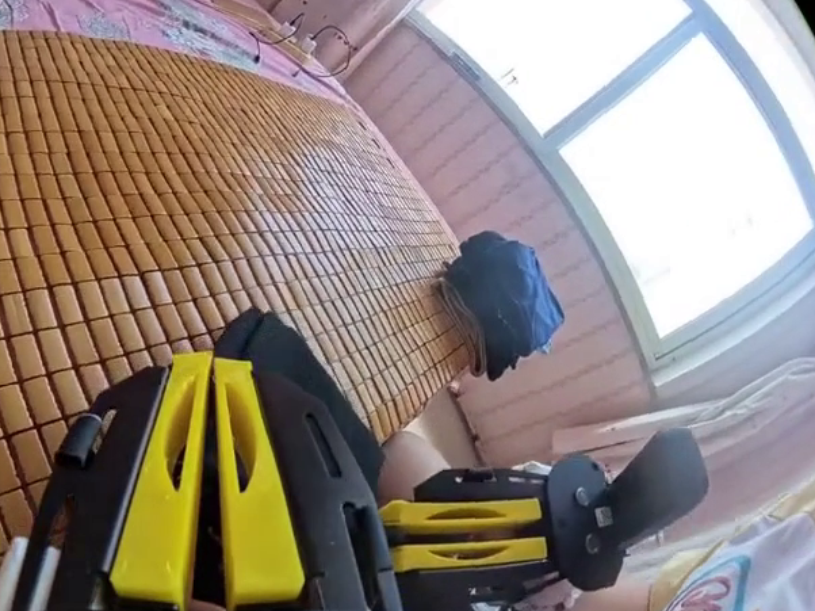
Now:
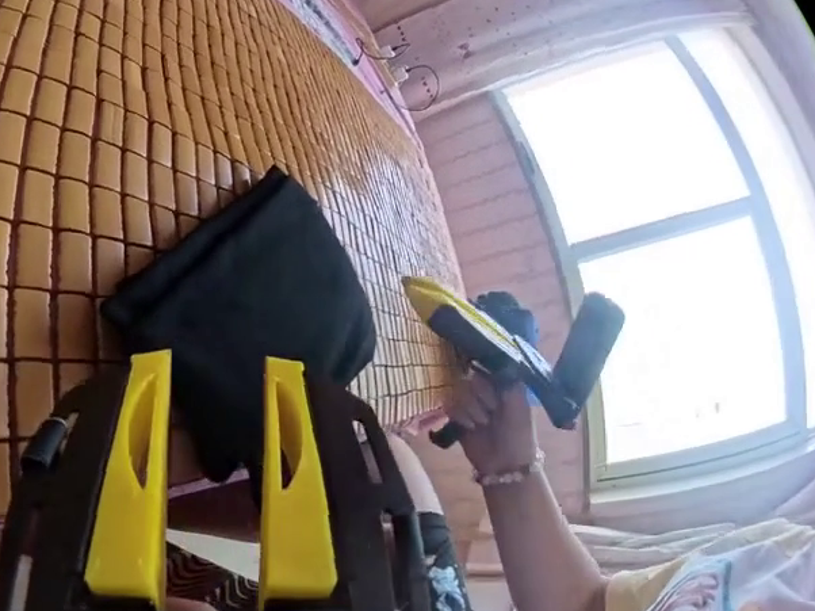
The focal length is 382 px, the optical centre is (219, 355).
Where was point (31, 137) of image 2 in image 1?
out of view
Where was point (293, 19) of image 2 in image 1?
[171, 58]
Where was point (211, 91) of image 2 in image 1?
[102, 207]
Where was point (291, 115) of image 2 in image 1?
[194, 176]
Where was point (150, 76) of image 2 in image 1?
[38, 233]
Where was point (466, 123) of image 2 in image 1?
[394, 59]
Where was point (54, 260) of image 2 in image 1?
[16, 463]
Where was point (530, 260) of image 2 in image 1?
[510, 167]
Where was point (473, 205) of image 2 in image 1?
[432, 136]
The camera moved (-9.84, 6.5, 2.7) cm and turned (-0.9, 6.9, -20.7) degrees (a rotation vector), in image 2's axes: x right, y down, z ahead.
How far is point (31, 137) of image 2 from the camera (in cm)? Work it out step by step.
In image 1: out of view, so can't triangulate
Depth by eye ≈ 19.7 cm
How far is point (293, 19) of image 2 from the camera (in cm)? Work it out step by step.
In image 1: (171, 58)
Lens distortion: too large to triangulate
Depth by eye ≈ 58.2 cm
